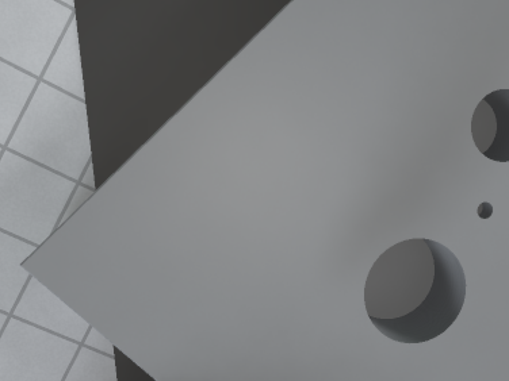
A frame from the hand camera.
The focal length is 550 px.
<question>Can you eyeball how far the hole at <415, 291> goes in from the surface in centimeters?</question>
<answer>approx. 2.2 cm</answer>
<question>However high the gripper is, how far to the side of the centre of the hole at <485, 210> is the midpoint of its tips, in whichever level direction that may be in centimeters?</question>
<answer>approx. 7.3 cm</answer>
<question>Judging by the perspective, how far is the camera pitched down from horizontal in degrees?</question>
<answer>approx. 82 deg</answer>
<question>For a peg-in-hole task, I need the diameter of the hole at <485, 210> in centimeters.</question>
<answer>approx. 0.5 cm</answer>
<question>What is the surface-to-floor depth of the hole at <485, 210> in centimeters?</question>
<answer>approx. 0.6 cm</answer>
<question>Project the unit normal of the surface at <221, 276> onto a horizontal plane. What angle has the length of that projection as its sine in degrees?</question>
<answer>approx. 0 deg</answer>
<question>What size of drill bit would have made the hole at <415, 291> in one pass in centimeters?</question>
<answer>approx. 3.2 cm</answer>
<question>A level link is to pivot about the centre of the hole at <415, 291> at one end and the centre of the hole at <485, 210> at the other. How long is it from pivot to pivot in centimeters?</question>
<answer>approx. 3.2 cm</answer>
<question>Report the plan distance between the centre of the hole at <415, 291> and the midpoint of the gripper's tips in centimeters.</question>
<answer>approx. 4.2 cm</answer>
